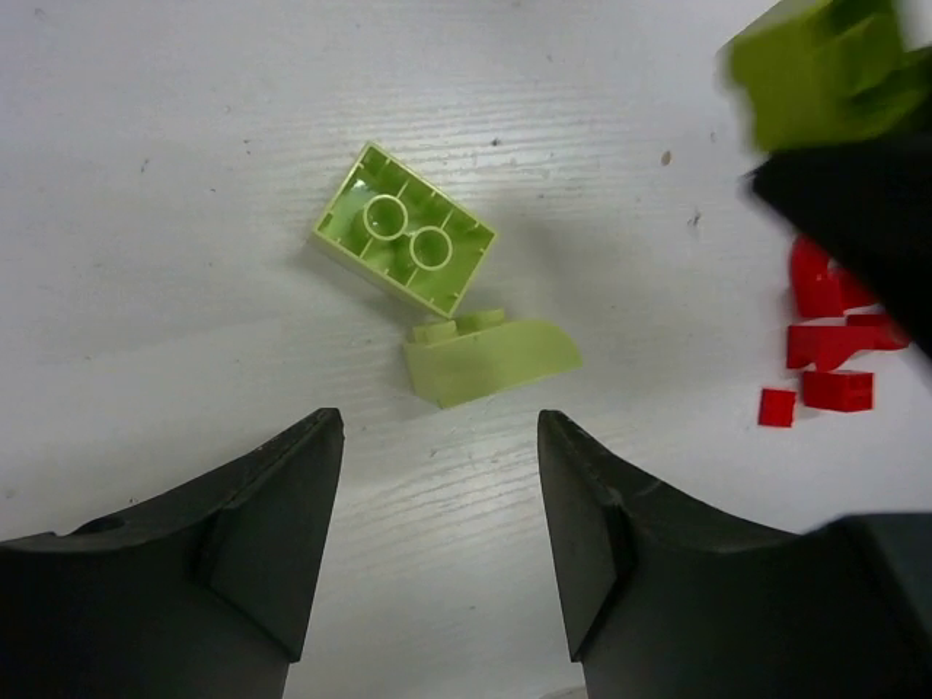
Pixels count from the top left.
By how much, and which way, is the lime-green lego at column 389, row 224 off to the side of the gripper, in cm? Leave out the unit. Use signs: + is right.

-1.8

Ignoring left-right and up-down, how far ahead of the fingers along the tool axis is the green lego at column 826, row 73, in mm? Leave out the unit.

30

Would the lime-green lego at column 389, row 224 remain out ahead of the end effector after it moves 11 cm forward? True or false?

False.

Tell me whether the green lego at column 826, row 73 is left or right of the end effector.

right

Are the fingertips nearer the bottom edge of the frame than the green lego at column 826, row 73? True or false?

True.

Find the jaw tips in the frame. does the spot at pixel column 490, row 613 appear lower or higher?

Lower.

